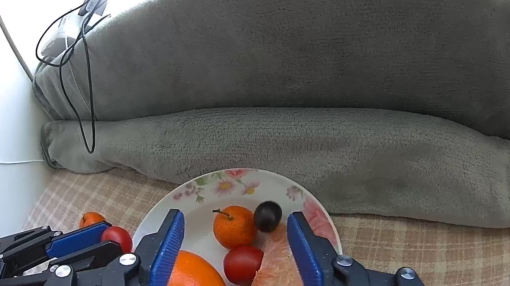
Input: If a hand at the photo's centre retreats from the red cherry tomato at (117,239), does it go right or left?
Output: Right.
Input: If the red cherry tomato at (117,239) tows the dark plum behind it, which way is the pair heading in the image, left or right?
Output: Left.
